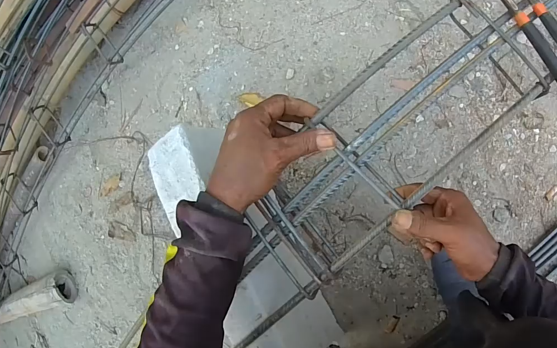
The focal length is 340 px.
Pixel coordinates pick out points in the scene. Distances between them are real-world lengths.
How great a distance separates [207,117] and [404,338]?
528 mm

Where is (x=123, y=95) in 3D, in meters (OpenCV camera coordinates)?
(-0.350, -0.177, 0.690)

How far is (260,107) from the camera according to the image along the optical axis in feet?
1.076

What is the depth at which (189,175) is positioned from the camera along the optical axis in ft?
1.343

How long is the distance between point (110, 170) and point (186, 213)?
20.02 inches

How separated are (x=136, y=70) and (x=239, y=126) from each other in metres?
0.494

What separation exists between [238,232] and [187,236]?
4.6 cm

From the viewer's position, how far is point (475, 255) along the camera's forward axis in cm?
28.0

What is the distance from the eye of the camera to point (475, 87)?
473 millimetres

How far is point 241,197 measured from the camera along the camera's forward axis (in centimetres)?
30.5

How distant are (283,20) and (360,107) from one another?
0.218 m

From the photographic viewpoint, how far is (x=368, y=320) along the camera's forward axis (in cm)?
53.6

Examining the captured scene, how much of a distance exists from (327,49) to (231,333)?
1.487 ft

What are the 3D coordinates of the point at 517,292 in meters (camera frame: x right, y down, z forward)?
(0.237, 0.117, 0.267)

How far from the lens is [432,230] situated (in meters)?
0.295

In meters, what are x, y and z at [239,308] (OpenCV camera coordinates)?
(-0.054, 0.158, 0.393)

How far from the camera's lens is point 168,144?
1.390 feet

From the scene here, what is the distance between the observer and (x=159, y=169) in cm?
42.8
